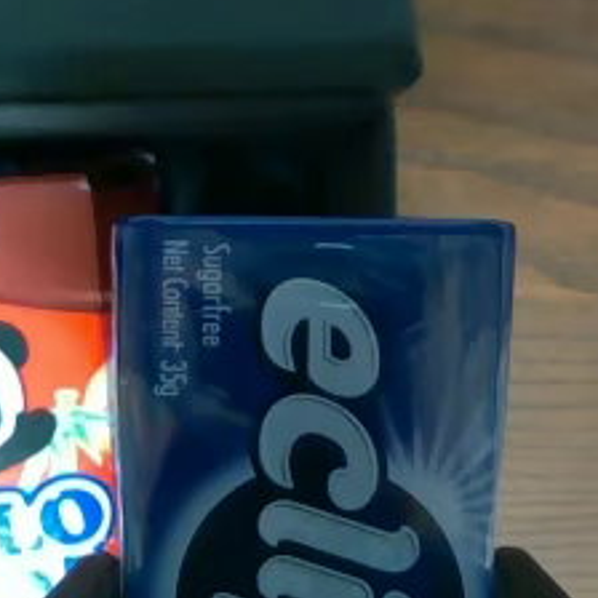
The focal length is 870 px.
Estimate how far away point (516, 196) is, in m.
0.20
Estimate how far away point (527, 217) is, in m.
0.20
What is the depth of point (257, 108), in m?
0.12
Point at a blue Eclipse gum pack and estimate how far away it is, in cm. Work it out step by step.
Location: (313, 332)
Edge pixels: (124, 504), (492, 504)
Span in pixels = 492 - 124 = 368 px
Physical span ≈ 3.4 cm
Depth = focal length * physical span / span in pixels = 870 * 3.4 / 368 = 8.0 cm
